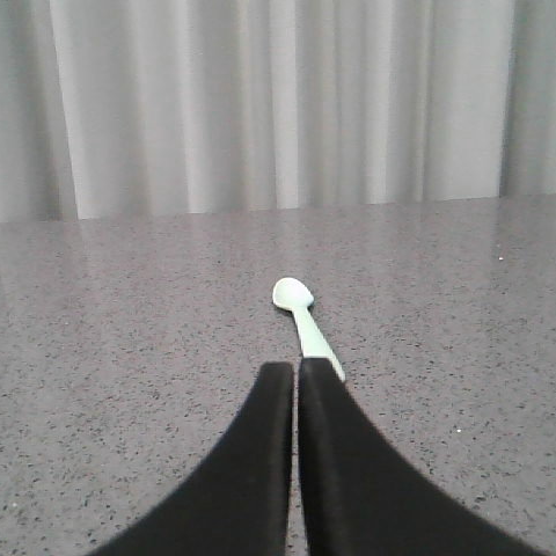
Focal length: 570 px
Question: Along the approach direction, how far is the spoon located at [290, 295] past the fingertips?
Answer: 318 mm

